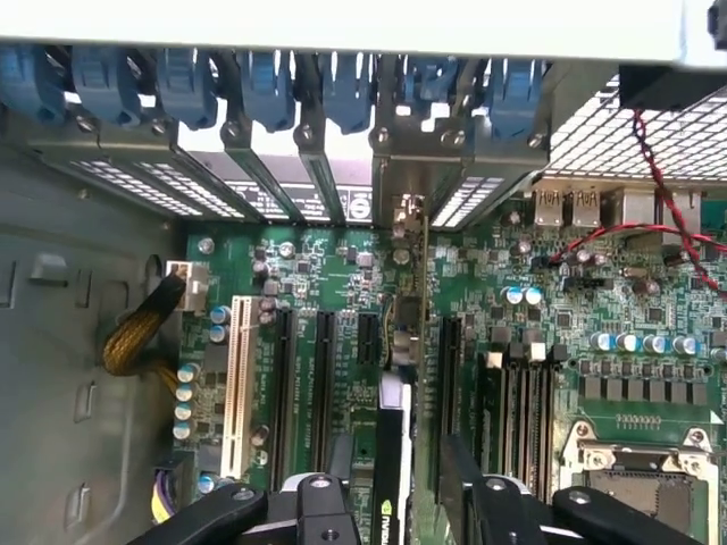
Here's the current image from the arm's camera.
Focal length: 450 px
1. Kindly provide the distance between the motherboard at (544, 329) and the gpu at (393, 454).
~0.117 m.
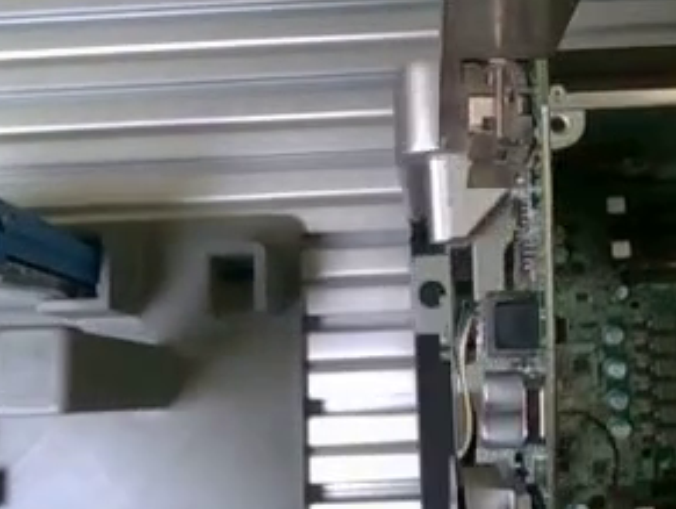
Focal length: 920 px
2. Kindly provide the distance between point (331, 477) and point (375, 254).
~0.108 m.
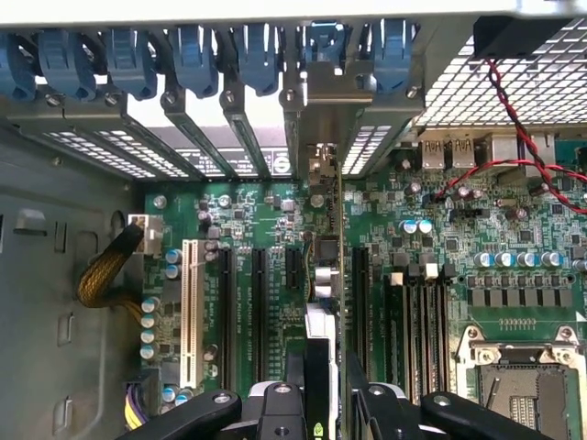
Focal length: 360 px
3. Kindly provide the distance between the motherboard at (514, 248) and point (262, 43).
~0.199 m.
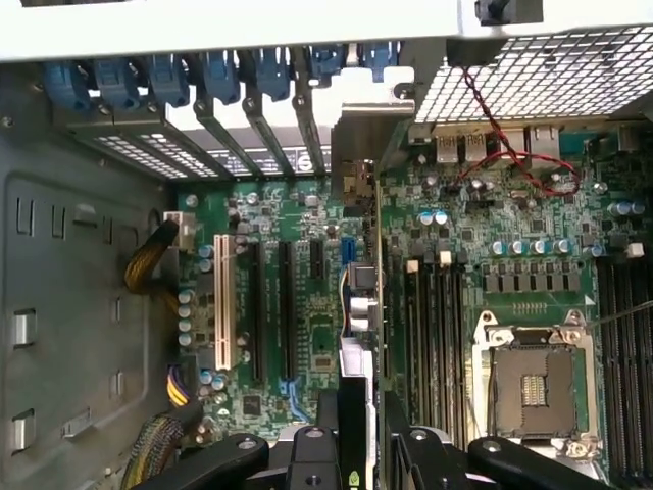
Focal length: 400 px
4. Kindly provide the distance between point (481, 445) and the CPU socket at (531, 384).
~0.183 m.
